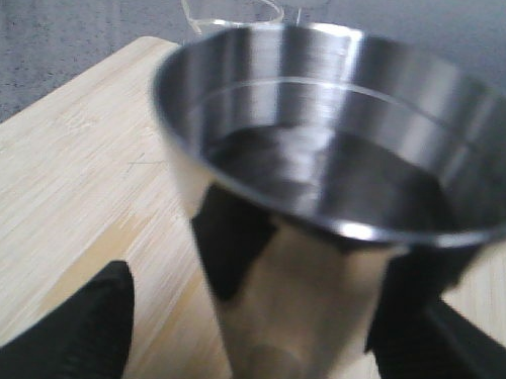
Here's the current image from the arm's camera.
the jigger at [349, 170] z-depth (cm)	10.3
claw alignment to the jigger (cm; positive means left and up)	-1.9, 3.3
